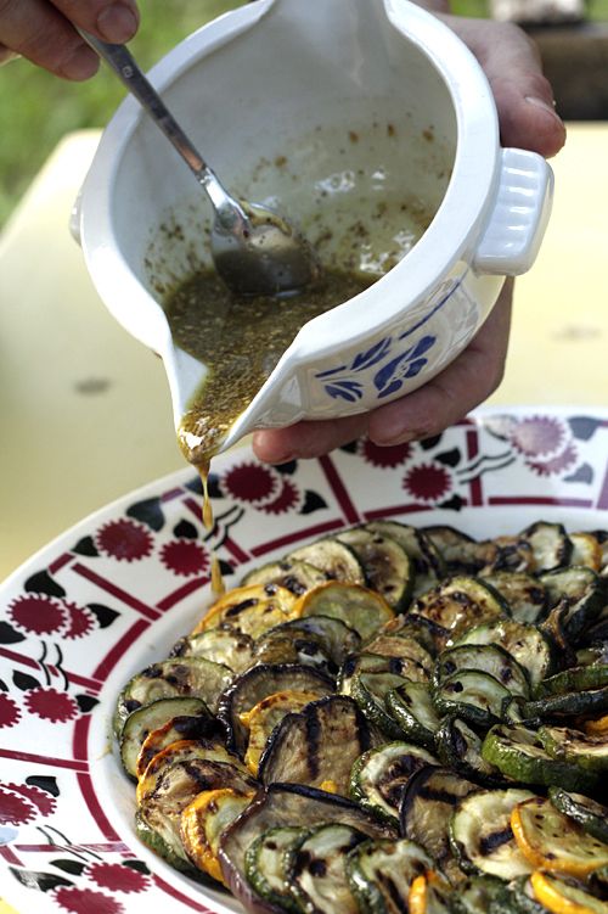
The distance between the camera and the spoon handle @ (x=167, y=124) comes out to 69.2 cm.
Comparing how far the metal spoon @ (x=236, y=223) and the spot at (x=46, y=394) are from the camera, the farther is the spot at (x=46, y=394).
Between the spot at (x=95, y=327) and the spot at (x=440, y=605), the one lying at greater depth is the spot at (x=95, y=327).
